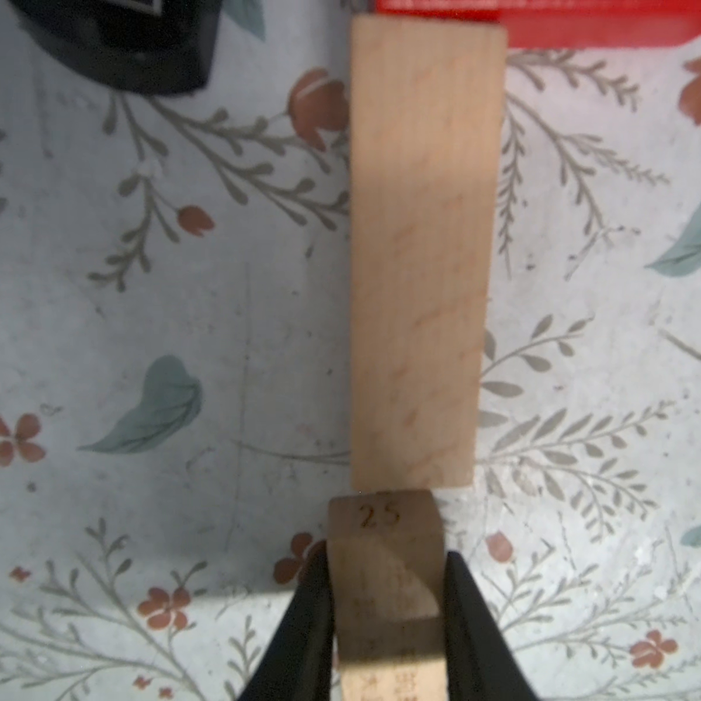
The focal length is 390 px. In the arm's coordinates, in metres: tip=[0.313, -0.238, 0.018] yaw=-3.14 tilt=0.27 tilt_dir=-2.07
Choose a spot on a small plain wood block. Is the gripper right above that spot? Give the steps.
Small plain wood block: pixel (382, 564)
Going straight down, the gripper lands at: (387, 571)
Gap right in the picture ~ -0.003 m
Gap up in the picture ~ 0.016 m
Picture right, in the arm's axes = (cos(yaw), sin(yaw)) = (cos(-3.14), sin(-3.14)) = (-1.000, -0.002)
Picture up, in the arm's axes = (-sin(yaw), cos(yaw)) = (0.002, -1.000)
Move = gap right * picture right + gap up * picture up = -0.003 * (-1.000, -0.002) + 0.016 * (0.002, -1.000) = (0.003, -0.016) m
Goal = tip + move = (0.313, -0.238) + (0.003, -0.016) = (0.316, -0.254) m
Distance to move = sqrt(0.003**2 + (-0.016)**2) = 0.016 m
Lined up (within 0.02 m)? 0.016 < 0.02, so yes
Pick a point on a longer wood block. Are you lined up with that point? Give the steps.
Longer wood block: pixel (418, 260)
Going straight down, the gripper lands at: (387, 571)
Gap right in the picture ~ 0.004 m
Gap up in the picture ~ 0.070 m
Picture right, in the arm's axes = (cos(yaw), sin(yaw)) = (cos(-3.14), sin(-3.14)) = (-1.000, -0.002)
Picture up, in the arm's axes = (-sin(yaw), cos(yaw)) = (0.002, -1.000)
Move = gap right * picture right + gap up * picture up = 0.004 * (-1.000, -0.002) + 0.070 * (0.002, -1.000) = (-0.004, -0.070) m
Goal = tip + move = (0.313, -0.238) + (-0.004, -0.070) = (0.309, -0.308) m
Distance to move = sqrt((-0.004)**2 + (-0.070)**2) = 0.070 m
Lined up (within 0.02 m)? 0.070 >= 0.02, so no
